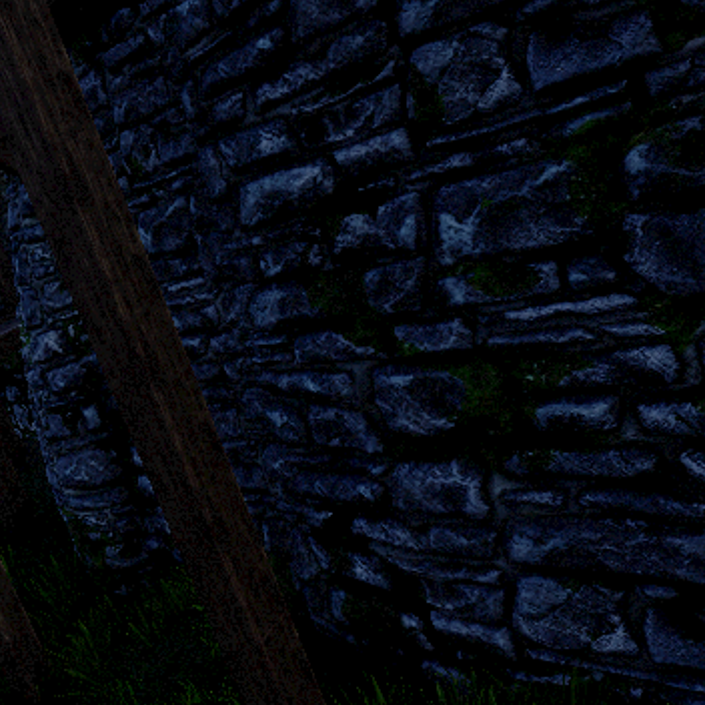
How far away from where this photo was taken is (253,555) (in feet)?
10.9

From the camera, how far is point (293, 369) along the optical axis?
17.3ft

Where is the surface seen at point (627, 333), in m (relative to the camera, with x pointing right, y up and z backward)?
(1.51, 0.13, -3.69)

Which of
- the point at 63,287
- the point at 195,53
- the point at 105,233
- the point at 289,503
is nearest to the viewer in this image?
the point at 105,233

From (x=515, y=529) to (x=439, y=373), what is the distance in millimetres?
1090

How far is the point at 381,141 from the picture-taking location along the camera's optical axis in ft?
13.7

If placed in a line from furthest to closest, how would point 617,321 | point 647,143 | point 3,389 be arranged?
1. point 3,389
2. point 617,321
3. point 647,143

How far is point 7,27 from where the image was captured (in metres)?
2.39

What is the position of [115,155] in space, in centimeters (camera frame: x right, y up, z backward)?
(-233, 194, -592)

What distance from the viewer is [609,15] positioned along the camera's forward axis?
3287mm

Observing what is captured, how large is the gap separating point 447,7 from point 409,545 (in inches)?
144

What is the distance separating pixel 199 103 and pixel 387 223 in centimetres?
209

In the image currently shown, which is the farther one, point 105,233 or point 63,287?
point 63,287

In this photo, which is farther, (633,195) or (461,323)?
(461,323)

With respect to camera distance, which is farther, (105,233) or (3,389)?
(3,389)

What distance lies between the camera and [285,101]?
457 cm

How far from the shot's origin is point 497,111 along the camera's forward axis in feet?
12.3

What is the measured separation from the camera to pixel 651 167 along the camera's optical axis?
3.38m

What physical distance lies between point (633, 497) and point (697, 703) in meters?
1.27

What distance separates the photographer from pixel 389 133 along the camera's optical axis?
4.15 m

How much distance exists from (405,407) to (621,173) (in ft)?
6.72

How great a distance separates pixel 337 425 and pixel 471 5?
3.09m

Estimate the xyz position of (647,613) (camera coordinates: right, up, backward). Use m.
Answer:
(1.72, -1.51, -4.15)
